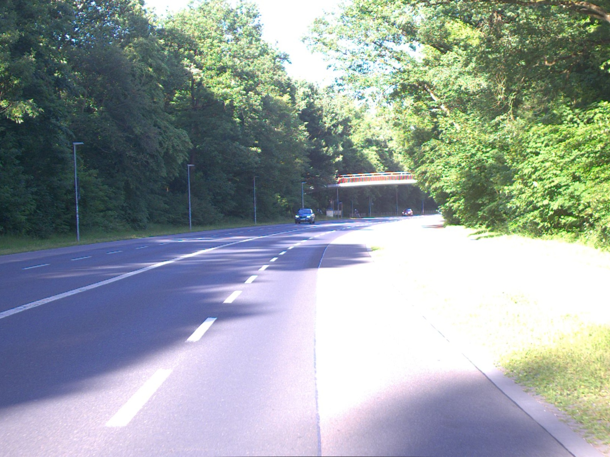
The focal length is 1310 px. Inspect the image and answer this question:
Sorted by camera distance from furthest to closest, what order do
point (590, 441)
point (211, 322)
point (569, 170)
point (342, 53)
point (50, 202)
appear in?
1. point (342, 53)
2. point (50, 202)
3. point (569, 170)
4. point (211, 322)
5. point (590, 441)

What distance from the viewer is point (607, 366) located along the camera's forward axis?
12.3 metres

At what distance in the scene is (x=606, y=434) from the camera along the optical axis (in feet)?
29.7

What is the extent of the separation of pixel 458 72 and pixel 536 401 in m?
59.2

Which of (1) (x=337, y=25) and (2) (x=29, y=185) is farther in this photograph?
(1) (x=337, y=25)

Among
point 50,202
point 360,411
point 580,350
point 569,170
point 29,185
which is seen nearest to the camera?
point 360,411

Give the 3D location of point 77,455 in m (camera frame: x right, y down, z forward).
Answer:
(-1.41, 1.40, 8.13)

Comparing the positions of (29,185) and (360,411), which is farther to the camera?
(29,185)

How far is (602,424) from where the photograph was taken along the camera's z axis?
9.49 meters

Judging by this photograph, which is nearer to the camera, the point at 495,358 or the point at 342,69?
the point at 495,358

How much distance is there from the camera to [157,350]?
14223 millimetres

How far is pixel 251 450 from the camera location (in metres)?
8.40

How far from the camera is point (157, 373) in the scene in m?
12.2

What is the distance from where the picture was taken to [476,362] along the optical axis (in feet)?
44.1

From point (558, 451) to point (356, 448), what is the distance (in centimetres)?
135

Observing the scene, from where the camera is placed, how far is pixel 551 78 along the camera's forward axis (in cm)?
4782

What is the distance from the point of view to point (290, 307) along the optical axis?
66.6 ft

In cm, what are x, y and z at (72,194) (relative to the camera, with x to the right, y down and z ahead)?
(-1297, -190, 7304)

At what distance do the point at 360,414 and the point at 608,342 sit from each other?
4778 mm

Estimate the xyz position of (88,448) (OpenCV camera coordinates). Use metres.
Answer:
(-1.37, 1.39, 8.31)

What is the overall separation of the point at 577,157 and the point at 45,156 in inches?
1365

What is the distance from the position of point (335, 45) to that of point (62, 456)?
7108cm

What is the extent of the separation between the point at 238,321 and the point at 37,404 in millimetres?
7505
